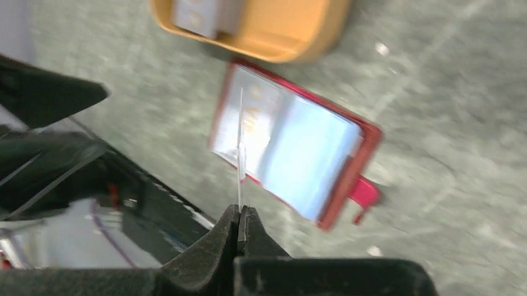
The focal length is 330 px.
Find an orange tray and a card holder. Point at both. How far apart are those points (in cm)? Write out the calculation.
Orange tray: at (292, 25), depth: about 26.8 cm
Card holder: at (309, 149), depth: about 27.6 cm
Difference in the image plane: about 10.3 cm
Depth difference = 27.6 - 26.8 = 0.8 cm
Distance = sqrt(difference in the image plane^2 + depth difference^2) = sqrt(10.3^2 + 0.8^2) = 10.3 cm
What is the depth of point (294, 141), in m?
0.284
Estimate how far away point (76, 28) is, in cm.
48.4
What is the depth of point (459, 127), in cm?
21.5
